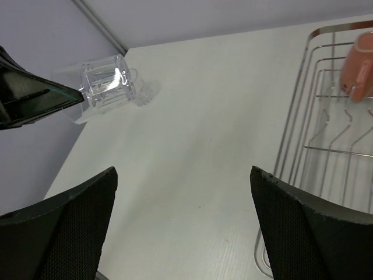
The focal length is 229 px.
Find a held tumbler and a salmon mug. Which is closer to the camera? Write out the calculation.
Held tumbler: at (108, 81), depth ≈ 28.8 cm
Salmon mug: at (358, 66), depth ≈ 34.0 cm
Compare the depths: 28.8 < 34.0
Closer: held tumbler
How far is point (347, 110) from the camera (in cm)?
40.8
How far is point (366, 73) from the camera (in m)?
0.335
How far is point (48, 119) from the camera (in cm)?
77.0
